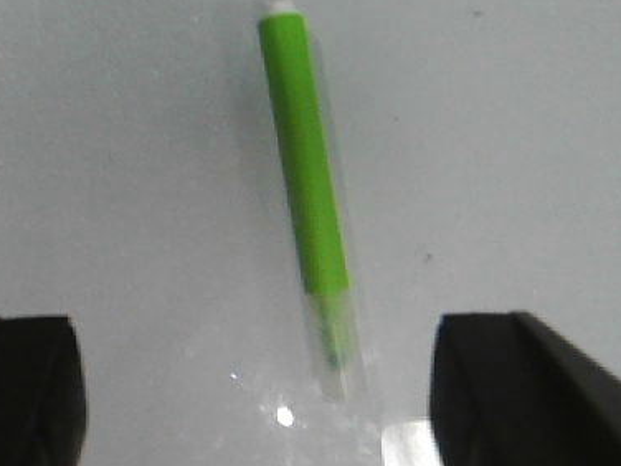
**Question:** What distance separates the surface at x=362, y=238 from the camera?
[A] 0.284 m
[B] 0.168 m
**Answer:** [A] 0.284 m

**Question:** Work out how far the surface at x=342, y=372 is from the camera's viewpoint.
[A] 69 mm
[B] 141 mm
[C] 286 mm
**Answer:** [C] 286 mm

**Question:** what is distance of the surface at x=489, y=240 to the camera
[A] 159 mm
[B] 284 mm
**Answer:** [B] 284 mm

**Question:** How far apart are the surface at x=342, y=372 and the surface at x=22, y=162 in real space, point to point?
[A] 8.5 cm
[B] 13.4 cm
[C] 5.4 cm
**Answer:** [B] 13.4 cm

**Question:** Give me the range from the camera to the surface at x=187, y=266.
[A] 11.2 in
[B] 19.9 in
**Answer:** [A] 11.2 in

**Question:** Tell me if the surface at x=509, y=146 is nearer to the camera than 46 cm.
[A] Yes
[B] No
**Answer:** [A] Yes

